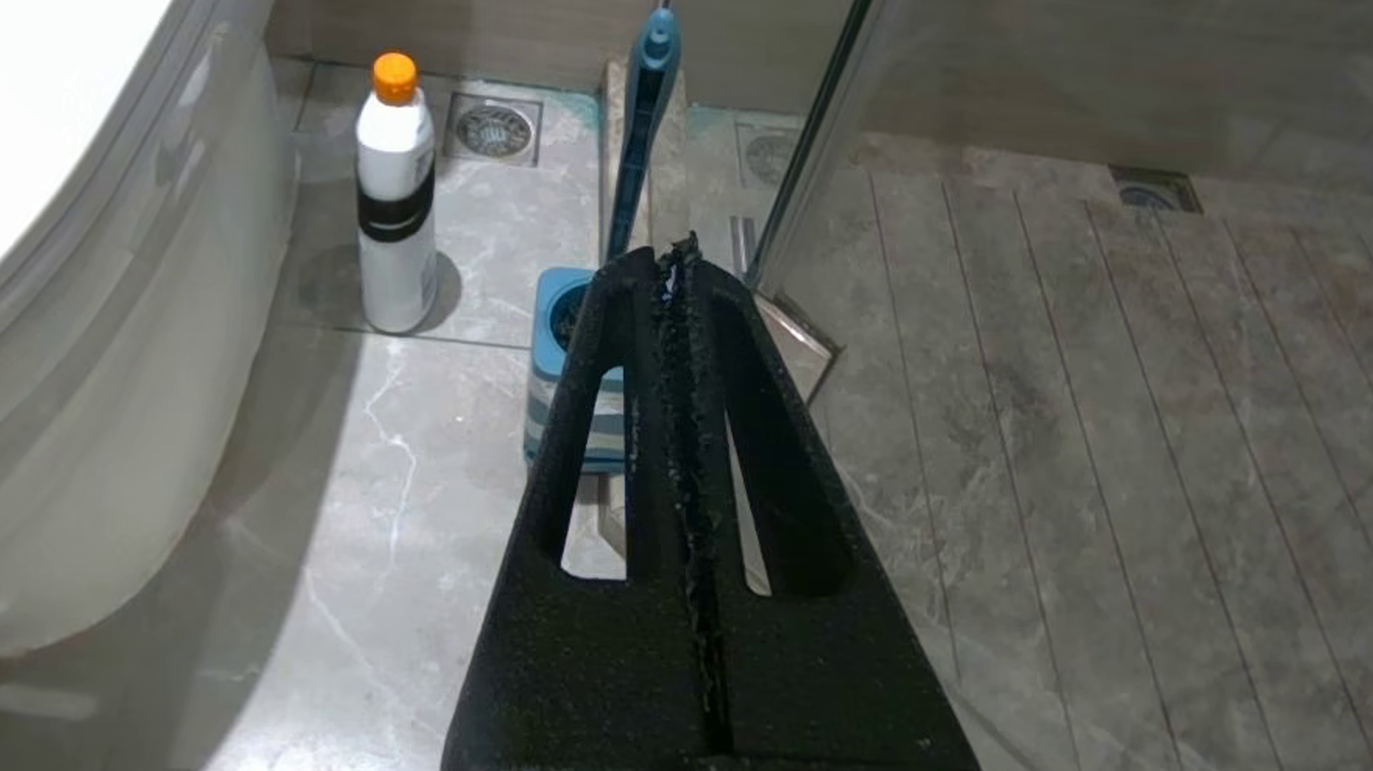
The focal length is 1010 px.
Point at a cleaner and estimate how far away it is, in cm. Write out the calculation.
Position in the image: (396, 198)
Endpoints: (356, 192), (434, 191)
Span in the image = √((434 - 356)² + (192 - 191)²) = 78 px
True span ≈ 6.3 cm
Depth = focal length × true span / span in the image = 1010 × 6.3 / 78 = 81.6 cm
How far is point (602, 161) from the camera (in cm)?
106.3
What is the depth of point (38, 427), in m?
0.49
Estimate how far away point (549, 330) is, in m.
0.73
